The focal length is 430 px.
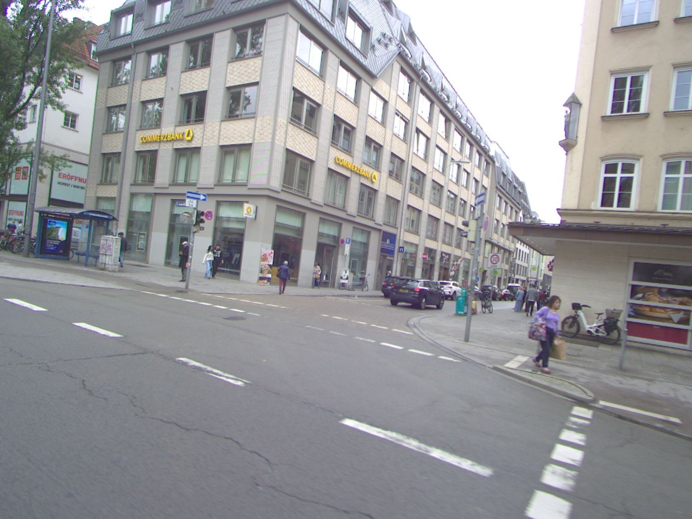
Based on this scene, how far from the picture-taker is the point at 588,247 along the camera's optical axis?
1458cm

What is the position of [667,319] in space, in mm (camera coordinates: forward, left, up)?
(13353, -10372, -1869)

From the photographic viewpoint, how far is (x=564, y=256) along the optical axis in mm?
14972

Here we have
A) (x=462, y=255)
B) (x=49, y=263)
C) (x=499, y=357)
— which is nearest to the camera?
(x=499, y=357)

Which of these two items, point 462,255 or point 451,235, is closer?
point 451,235

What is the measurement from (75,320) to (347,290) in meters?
21.4

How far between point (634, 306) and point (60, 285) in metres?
18.6

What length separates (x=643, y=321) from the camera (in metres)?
13.7

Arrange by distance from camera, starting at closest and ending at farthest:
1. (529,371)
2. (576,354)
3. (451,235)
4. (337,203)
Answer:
(529,371) < (576,354) < (337,203) < (451,235)

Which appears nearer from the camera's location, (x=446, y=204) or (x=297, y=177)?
(x=297, y=177)

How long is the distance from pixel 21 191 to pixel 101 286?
32948mm

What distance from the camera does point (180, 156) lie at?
92.5ft

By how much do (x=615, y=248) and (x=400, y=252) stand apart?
2322cm

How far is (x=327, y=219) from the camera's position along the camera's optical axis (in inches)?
1109

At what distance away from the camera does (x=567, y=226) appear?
1367 centimetres

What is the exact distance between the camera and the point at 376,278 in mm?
34053

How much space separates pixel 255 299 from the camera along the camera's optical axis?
16095 millimetres

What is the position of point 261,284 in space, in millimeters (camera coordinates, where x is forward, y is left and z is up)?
(23391, 4567, -1326)

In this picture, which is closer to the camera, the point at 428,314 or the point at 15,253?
the point at 428,314

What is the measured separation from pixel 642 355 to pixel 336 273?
19871mm

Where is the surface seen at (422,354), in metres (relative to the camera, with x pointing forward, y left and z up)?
(8.75, -1.59, -1.90)

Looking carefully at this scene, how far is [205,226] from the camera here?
2592 centimetres

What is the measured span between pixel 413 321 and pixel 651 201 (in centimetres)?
870
